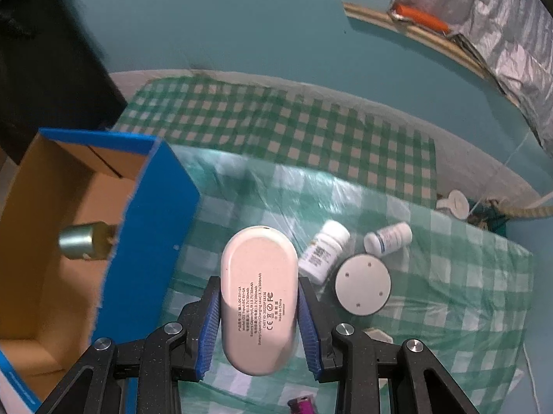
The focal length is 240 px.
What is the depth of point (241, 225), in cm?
25.6
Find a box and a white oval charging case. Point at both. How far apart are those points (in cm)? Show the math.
Box: pixel (152, 245), depth ≈ 18.7 cm
White oval charging case: pixel (259, 299), depth ≈ 9.6 cm
Offset across the image ≈ 9.0 cm
Depth offset = 18.7 - 9.6 = 9.1 cm
Straight-line distance = √(offset across the image² + depth offset²) = √(9.0² + 9.1²) = 12.8 cm
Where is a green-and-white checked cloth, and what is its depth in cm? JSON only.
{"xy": [443, 303], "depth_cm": 20.9}
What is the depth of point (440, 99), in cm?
49.2
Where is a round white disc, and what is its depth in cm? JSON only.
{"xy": [363, 285], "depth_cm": 20.1}
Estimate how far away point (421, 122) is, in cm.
61.0
